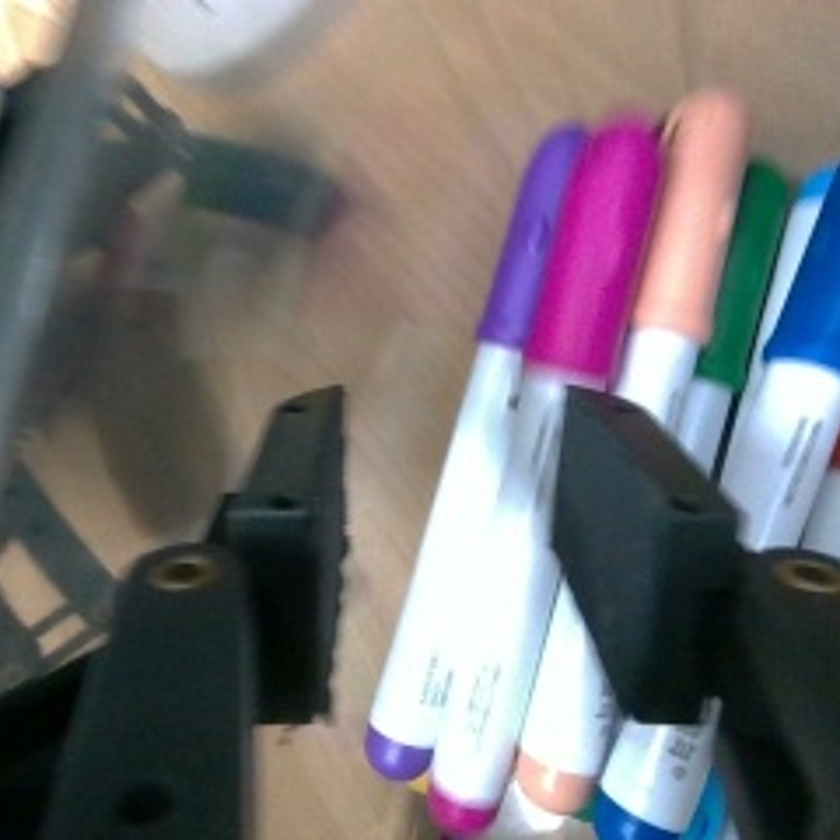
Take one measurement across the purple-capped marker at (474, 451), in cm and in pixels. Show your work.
Real size ≈ 13.5 cm
Opposite edges: (389, 778), (560, 128)
Size in the image = sqrt((560 - 389)^2 + (778 - 128)^2) = 672 px
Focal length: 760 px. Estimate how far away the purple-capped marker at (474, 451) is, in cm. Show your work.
Depth = focal length * real size / size in the image = 760 * 13.5 / 672 = 15.3 cm
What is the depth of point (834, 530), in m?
0.124
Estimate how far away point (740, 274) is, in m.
0.143
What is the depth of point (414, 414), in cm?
19.7
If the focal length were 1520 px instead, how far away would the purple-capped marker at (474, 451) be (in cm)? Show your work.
Depth = focal length * real size / size in the image = 1520 * 13.5 / 672 = 30.5 cm
